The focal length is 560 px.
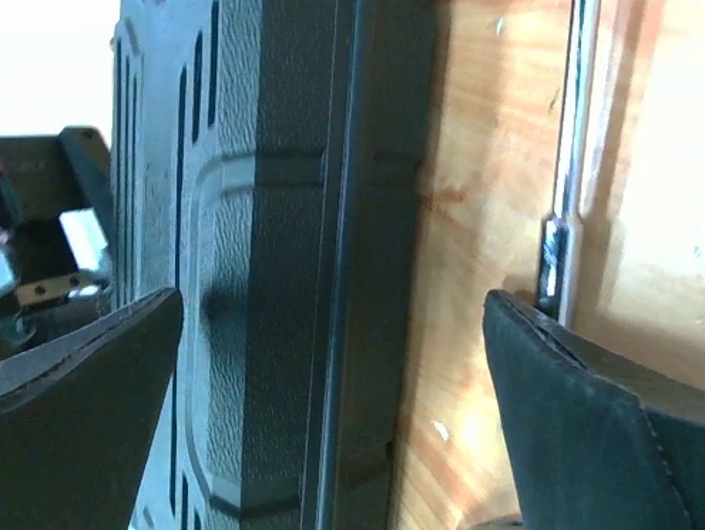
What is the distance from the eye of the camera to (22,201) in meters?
0.30

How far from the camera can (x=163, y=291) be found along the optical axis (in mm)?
142

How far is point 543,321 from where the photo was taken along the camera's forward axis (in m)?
0.12

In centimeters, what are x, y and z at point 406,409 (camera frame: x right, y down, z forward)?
(1.8, 4.8, 18.8)

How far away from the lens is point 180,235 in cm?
16.9

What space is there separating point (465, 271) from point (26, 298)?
9.64 inches

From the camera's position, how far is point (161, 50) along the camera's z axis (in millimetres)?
173

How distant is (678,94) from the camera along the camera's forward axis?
0.11 m

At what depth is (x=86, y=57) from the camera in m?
0.65

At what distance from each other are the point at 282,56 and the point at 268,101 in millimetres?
12

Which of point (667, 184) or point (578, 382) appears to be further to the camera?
point (667, 184)

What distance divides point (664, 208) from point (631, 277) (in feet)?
0.05

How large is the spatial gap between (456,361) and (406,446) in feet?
0.14

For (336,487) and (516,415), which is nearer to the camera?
(516,415)

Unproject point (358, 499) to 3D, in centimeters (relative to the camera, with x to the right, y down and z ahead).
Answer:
(0.2, 7.5, 18.1)

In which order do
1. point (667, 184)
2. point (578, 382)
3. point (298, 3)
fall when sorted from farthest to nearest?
point (298, 3)
point (667, 184)
point (578, 382)

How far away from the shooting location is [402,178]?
0.529ft

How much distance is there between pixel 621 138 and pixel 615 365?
0.175 ft

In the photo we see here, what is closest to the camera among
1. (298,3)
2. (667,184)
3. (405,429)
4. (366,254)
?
(667,184)

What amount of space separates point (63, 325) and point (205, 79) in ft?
1.24

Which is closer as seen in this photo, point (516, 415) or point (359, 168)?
point (516, 415)

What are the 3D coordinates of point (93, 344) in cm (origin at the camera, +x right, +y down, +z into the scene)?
(-4.8, 1.5, 10.3)

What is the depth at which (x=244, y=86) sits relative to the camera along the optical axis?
13.4cm
